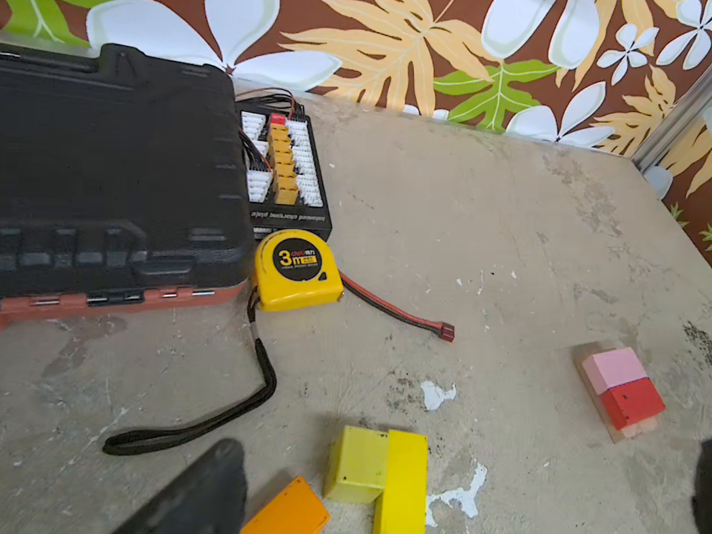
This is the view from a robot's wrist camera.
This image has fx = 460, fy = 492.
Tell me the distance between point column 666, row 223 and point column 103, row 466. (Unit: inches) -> roughly 28.6 inches
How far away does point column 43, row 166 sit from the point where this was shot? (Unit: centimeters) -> Point column 43, row 166 sits about 30.1 centimeters away.
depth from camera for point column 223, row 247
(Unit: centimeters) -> Looks like 30.6 centimeters.
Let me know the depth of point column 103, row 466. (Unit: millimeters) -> It's roughly 283 millimeters from the lens.
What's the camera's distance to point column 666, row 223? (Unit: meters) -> Its depth is about 0.638 meters.
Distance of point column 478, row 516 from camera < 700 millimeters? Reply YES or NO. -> YES.
